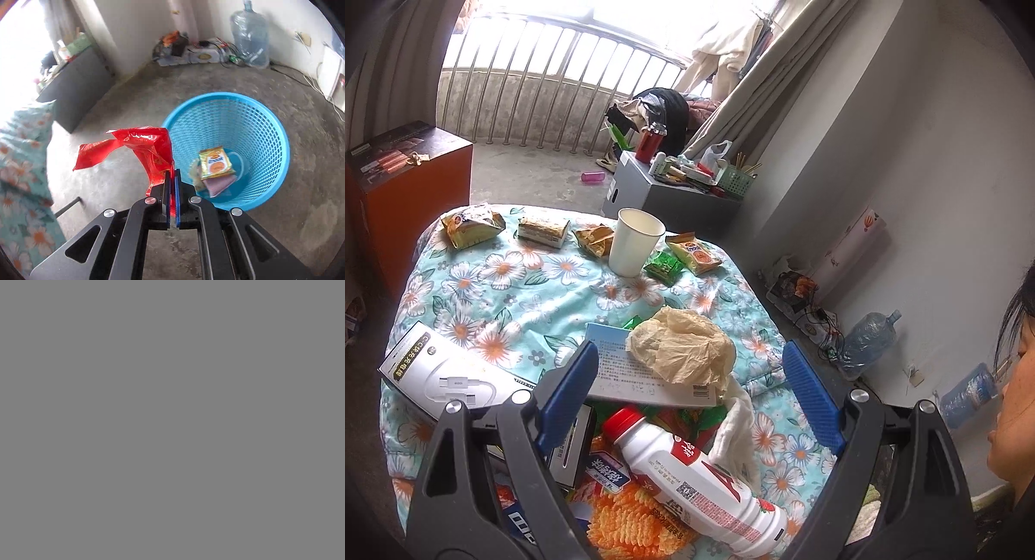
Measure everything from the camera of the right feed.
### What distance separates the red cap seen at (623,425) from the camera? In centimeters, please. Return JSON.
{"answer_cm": 19.4}

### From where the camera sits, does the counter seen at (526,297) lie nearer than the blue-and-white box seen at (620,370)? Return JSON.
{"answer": false}

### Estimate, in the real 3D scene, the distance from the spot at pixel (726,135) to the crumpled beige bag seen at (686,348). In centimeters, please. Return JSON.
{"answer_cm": 134.8}

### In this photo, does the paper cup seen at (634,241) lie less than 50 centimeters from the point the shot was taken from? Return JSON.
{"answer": true}

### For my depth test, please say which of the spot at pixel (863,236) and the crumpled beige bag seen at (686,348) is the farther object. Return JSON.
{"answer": "spot at pixel (863,236)"}

